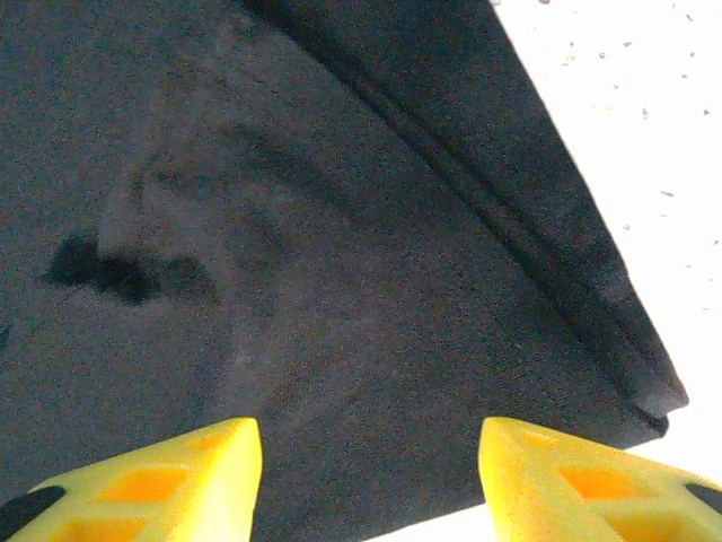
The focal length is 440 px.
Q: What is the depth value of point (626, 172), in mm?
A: roughly 107 millimetres
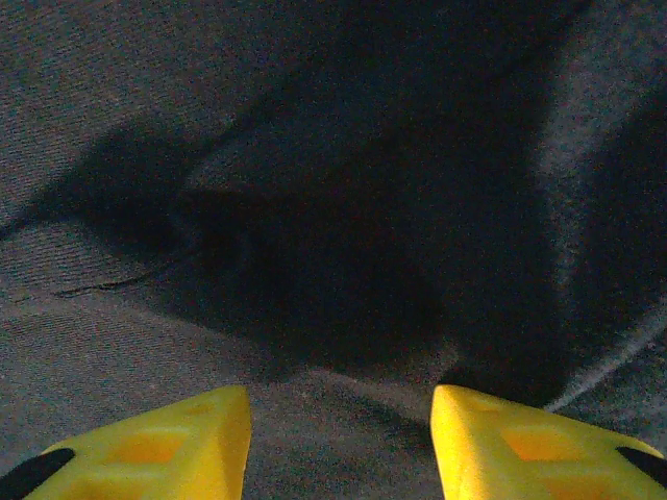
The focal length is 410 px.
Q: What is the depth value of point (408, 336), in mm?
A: roughly 85 millimetres
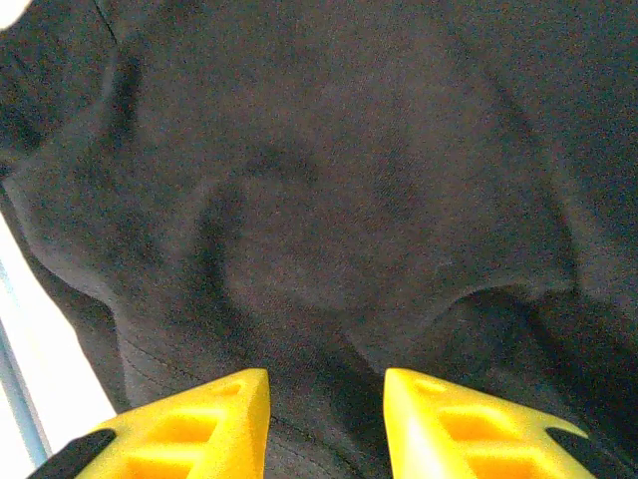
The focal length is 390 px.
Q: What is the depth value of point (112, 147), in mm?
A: roughly 174 millimetres
